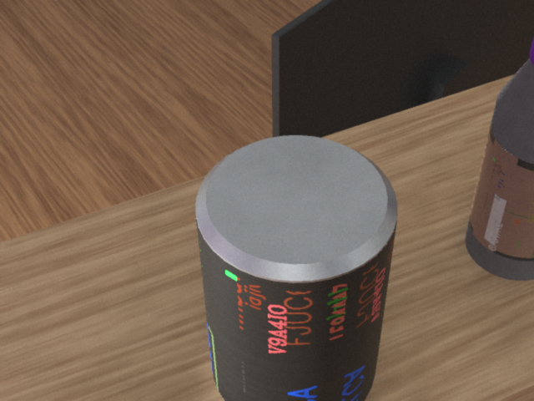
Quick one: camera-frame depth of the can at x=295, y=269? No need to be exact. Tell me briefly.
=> The can at x=295, y=269 sits about 28 centimetres away.
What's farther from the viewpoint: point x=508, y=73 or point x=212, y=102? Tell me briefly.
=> Point x=212, y=102 lies farther out.
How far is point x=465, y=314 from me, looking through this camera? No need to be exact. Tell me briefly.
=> Its depth is about 40 centimetres.
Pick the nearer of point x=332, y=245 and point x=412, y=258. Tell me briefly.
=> Point x=332, y=245 is in front.
